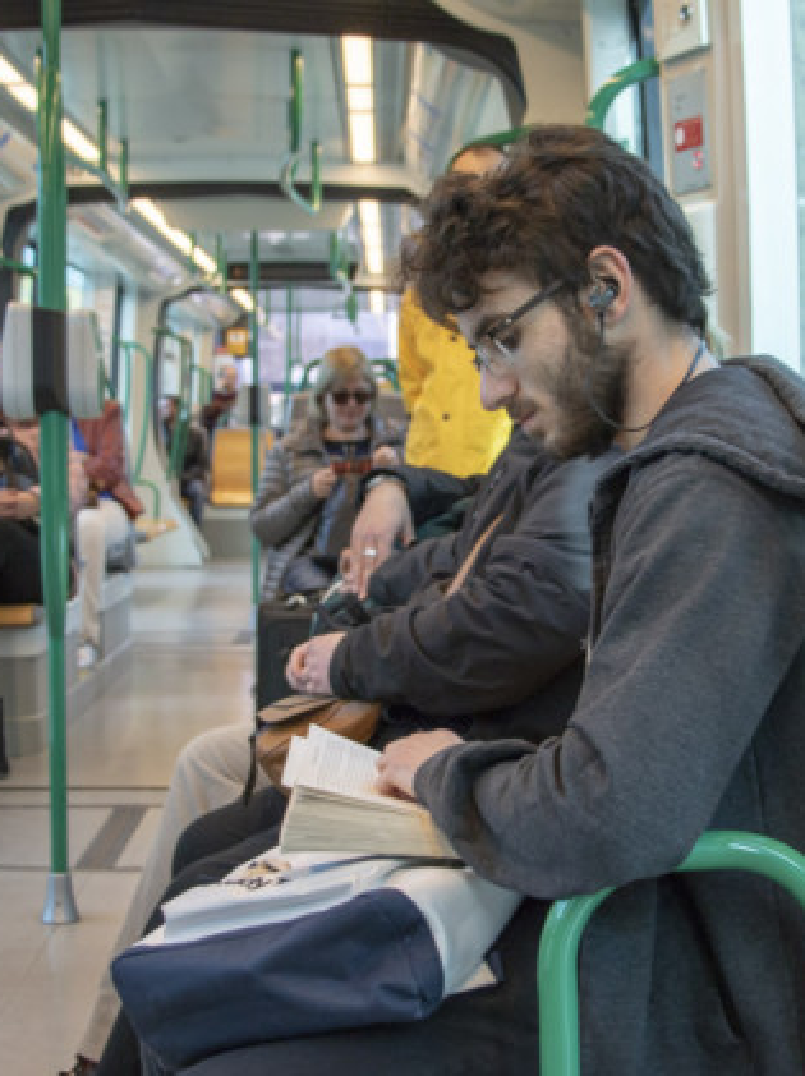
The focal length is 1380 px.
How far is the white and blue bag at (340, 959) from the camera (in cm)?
111.4
